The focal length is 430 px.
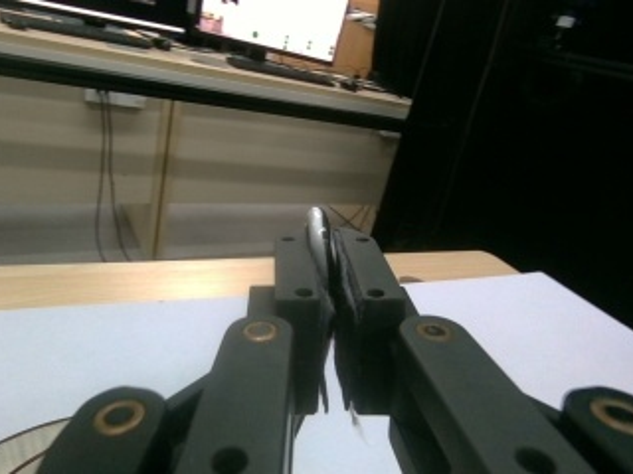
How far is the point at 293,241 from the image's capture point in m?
0.108

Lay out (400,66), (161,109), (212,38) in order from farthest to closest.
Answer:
(400,66) > (212,38) > (161,109)

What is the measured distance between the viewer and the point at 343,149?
1.761 metres

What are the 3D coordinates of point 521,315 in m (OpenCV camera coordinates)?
(0.258, 0.099, 0.565)

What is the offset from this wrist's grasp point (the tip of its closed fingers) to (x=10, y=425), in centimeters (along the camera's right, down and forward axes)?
(-18.7, 10.8, 13.2)

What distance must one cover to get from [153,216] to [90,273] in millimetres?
1085

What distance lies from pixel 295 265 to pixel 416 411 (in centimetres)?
3.7

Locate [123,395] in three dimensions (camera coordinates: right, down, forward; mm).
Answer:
(-27, 23, 58)

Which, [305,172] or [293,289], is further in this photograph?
[305,172]

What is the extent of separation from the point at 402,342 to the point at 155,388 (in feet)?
0.917

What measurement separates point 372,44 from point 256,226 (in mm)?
1084

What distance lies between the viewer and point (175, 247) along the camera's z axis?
1.677 m

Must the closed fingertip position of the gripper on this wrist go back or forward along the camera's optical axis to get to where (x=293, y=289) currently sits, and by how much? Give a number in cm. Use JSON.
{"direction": "back", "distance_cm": 3.2}

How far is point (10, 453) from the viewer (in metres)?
0.204

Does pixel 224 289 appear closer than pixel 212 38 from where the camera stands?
Yes

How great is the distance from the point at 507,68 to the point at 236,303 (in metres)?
1.326

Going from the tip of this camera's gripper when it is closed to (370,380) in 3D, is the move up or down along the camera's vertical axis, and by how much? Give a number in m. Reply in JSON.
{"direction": "down", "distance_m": 0.020}

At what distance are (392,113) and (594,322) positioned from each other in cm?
96.3

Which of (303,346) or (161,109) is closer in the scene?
(303,346)

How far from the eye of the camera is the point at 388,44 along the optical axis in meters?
2.036

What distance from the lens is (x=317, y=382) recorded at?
82 mm

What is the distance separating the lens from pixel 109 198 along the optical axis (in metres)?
1.313

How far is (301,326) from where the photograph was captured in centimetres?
8.0

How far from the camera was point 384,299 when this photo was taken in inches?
3.11

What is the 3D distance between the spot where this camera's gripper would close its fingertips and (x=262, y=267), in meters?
0.415

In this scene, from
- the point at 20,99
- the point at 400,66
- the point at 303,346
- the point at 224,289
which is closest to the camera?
the point at 303,346

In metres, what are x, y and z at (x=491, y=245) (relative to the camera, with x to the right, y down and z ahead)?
(0.586, 0.030, 1.498)
